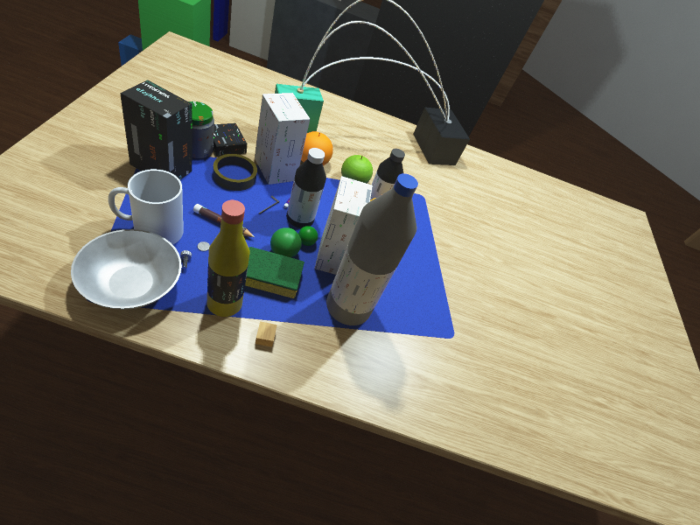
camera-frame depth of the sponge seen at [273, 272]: 80.3 centimetres
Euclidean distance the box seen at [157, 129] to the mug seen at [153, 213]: 17.7 centimetres
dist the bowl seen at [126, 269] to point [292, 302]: 28.8 centimetres
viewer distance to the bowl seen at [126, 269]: 76.0 centimetres
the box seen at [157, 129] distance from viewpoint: 81.3 centimetres
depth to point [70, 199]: 82.5 centimetres
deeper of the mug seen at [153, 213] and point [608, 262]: point [608, 262]
